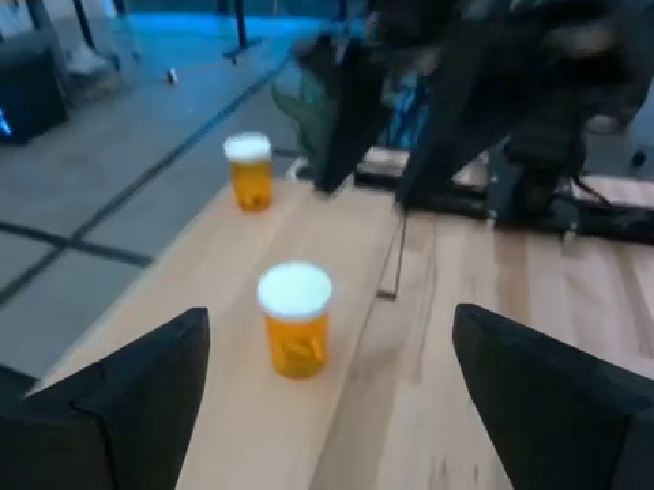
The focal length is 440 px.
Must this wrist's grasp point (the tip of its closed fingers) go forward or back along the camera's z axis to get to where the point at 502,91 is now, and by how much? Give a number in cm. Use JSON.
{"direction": "forward", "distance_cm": 8.4}

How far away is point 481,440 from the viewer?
0.416 meters

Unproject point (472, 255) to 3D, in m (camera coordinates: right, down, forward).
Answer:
(0.200, 0.014, 0.631)

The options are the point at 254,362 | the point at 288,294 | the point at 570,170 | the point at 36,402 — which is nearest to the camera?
the point at 36,402

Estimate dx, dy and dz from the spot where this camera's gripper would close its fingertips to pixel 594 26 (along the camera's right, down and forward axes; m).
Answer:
(0.092, -0.096, 0.051)

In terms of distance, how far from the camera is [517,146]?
0.629 m

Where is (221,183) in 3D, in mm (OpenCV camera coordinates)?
(-592, -345, 2424)

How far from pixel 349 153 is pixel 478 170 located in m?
0.619

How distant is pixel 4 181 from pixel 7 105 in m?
0.618

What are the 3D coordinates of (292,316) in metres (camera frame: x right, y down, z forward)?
(-0.021, 0.042, 0.256)

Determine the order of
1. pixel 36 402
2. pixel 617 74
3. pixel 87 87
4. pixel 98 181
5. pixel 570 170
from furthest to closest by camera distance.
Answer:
pixel 87 87
pixel 98 181
pixel 570 170
pixel 617 74
pixel 36 402

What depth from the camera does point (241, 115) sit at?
319.4cm

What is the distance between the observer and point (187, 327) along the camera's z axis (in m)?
0.089

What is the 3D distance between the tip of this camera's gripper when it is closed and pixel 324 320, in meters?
0.162

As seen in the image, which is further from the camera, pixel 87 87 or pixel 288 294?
pixel 87 87

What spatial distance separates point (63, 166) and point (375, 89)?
2872 millimetres

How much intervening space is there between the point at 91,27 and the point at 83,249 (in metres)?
3.221

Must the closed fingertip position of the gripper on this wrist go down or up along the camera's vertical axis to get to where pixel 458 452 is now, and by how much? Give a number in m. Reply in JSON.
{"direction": "down", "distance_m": 0.168}

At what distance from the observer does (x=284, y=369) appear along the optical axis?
288mm

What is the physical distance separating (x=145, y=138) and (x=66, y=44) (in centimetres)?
154.4

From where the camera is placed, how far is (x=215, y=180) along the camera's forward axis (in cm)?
245.1

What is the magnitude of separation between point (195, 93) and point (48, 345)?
260.7 cm

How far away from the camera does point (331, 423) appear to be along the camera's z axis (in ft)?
0.887

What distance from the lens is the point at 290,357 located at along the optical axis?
10.96 inches

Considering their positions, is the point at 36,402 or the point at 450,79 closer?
the point at 36,402

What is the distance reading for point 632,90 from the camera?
17.9 cm

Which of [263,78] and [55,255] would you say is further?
[263,78]
